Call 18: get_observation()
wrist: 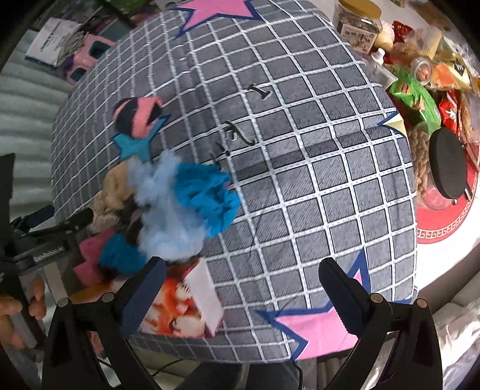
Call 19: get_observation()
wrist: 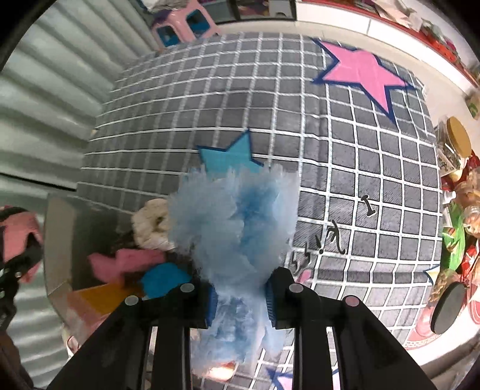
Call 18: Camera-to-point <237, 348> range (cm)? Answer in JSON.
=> {"estimate_cm": 23.2}
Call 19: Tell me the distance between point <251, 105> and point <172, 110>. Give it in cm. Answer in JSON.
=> {"estimate_cm": 15.3}
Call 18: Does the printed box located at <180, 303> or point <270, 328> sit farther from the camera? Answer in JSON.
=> {"estimate": "point <270, 328>"}
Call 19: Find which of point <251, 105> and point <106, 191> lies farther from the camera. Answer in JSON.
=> {"estimate": "point <106, 191>"}
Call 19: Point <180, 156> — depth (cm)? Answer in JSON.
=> {"estimate_cm": 28.4}
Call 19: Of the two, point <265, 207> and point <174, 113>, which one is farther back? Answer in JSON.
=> {"estimate": "point <174, 113>"}
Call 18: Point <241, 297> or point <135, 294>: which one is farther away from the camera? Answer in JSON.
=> {"estimate": "point <241, 297>"}
